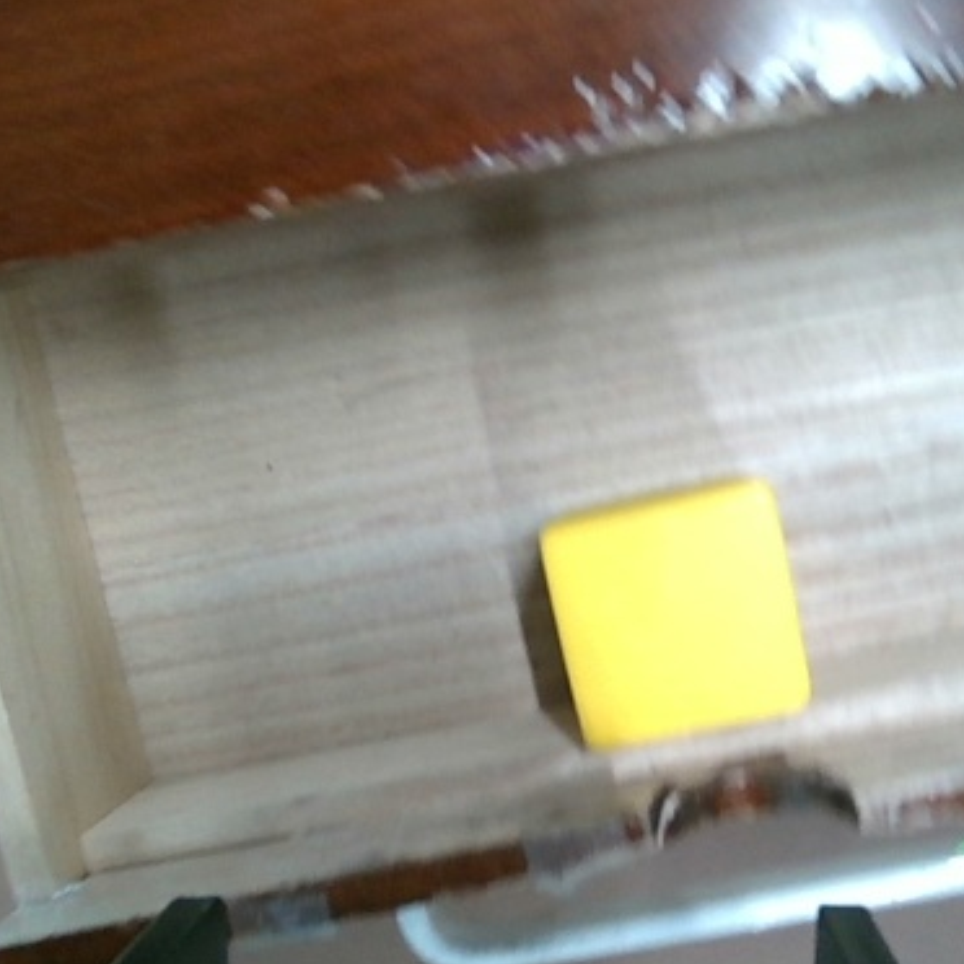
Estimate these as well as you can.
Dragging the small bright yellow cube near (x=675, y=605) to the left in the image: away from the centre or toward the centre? toward the centre
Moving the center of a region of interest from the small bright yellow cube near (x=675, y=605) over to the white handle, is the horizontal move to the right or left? left
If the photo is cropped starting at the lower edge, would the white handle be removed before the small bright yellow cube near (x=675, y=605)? yes
